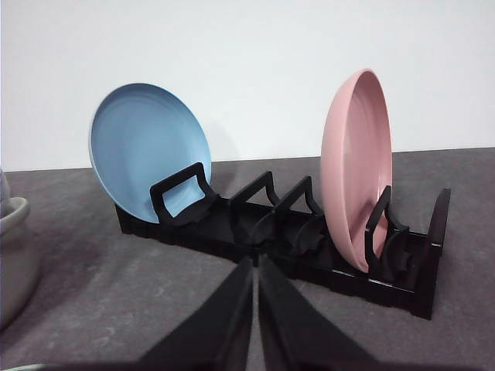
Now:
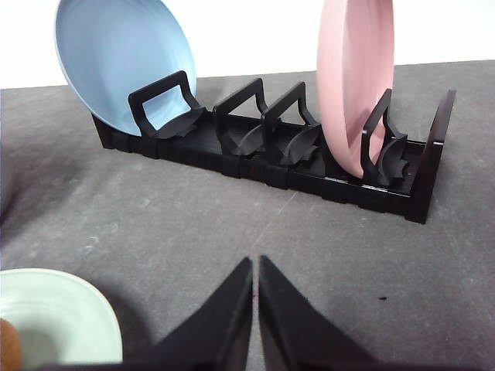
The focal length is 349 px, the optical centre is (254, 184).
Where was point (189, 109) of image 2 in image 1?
[203, 195]
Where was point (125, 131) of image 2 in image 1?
[144, 219]
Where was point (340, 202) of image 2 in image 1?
[348, 295]
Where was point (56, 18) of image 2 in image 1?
[92, 122]
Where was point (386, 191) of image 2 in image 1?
[391, 286]
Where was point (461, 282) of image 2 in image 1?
out of view
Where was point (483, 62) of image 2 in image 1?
[478, 150]
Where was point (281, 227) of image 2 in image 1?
hidden
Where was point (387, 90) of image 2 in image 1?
[387, 187]
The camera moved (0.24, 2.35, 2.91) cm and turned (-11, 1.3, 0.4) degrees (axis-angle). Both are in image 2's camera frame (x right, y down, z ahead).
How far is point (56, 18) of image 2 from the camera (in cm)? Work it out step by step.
Same point in image 1: (92, 122)
Lens distortion: small
With the camera's turn undone = (92, 122) rotated by (11, -1.3, -0.4) degrees = (72, 50)
Shift in y = 50 − 18 = 32 px
Pixels from centre = 50 − 184 = -134 px
Depth = (focal length × move down − pixels from centre × move ahead) ÷ shift = (349 × 2.35 − (-134) × 2.91) ÷ 32 = (820.15 − (-389.94)) ÷ 32 = 1210.09 ÷ 32 = 37.8 cm
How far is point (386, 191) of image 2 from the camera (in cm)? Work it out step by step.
Same point in image 1: (391, 286)
Lens distortion: small
With the camera's turn undone = (391, 286) rotated by (11, -1.3, -0.4) degrees = (378, 215)
Shift in y = 215 − 191 = 24 px
Pixels from centre = 215 − 184 = 31 px
Depth = (focal length × move down − pixels from centre × move ahead) ÷ shift = (349 × 2.35 − 31 × 2.91) ÷ 24 = (820.15 − 90.21) ÷ 24 = 729.94 ÷ 24 = 30.4 cm
